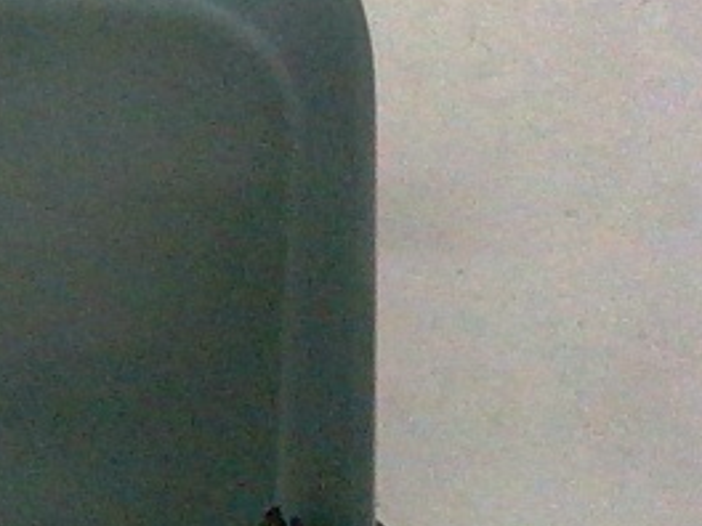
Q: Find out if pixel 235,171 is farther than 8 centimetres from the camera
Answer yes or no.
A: Yes.
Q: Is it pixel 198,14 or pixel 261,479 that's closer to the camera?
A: Pixel 261,479.
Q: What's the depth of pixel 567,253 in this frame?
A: 22.2 centimetres.
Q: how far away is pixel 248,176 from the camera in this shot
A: 13.0 centimetres.
